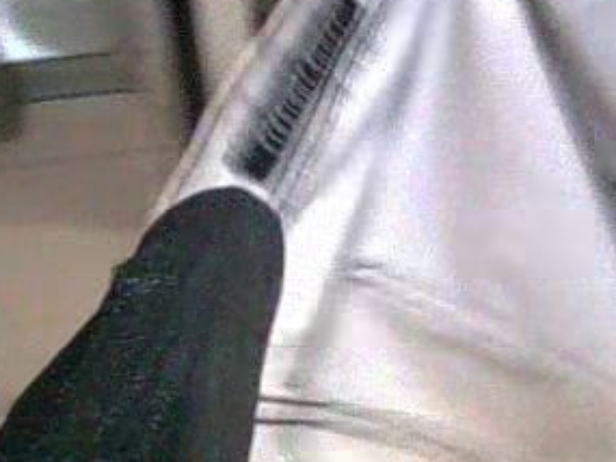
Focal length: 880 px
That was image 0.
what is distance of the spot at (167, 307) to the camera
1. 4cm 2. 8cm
2
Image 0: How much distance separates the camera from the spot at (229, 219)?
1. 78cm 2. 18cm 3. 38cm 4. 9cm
4
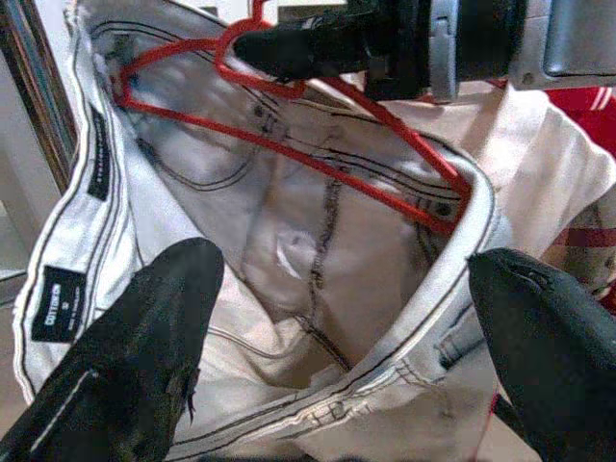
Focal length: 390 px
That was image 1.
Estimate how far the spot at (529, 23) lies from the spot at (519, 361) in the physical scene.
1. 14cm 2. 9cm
1
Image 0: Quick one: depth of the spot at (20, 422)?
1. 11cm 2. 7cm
2
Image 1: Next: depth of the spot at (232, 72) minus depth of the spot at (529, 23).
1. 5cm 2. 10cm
2
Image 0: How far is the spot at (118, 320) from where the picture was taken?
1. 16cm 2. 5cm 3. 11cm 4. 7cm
4
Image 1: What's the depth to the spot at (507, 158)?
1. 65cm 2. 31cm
2
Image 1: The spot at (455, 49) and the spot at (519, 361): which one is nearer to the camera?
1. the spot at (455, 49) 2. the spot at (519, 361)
2
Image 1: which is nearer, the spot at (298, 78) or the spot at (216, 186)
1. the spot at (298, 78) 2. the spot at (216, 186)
1
